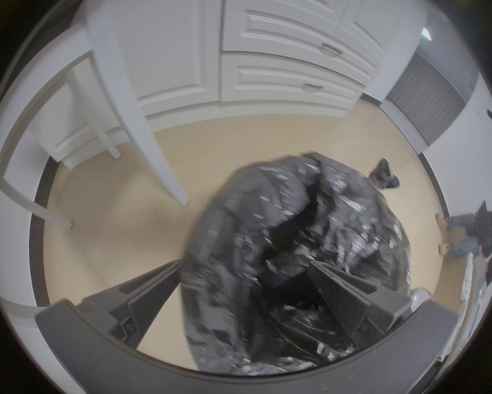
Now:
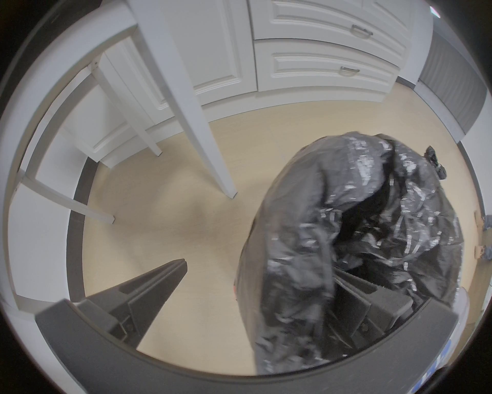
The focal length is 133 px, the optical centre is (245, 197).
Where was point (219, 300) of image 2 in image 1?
[175, 307]
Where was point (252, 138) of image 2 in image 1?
[210, 147]
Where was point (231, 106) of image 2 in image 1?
[193, 114]
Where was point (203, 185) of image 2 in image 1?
[157, 192]
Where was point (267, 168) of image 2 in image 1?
[221, 177]
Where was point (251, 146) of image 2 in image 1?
[208, 154]
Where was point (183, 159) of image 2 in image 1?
[141, 165]
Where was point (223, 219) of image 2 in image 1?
[175, 227]
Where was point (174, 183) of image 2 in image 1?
[130, 189]
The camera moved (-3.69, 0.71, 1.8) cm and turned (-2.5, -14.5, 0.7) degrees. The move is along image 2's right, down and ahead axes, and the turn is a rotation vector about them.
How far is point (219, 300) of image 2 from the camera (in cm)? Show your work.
In image 1: (175, 307)
Lens distortion: too large to triangulate
Depth by eye ≈ 25.7 cm
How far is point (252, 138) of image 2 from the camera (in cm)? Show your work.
In image 1: (210, 147)
Lens distortion: small
Without the rotation = (210, 147) rotated by (2.5, 14.5, -0.7) degrees = (244, 142)
Parallax in x = 244 − 252 = -8 px, too small to triangulate
Depth by eye ≈ 42.2 cm
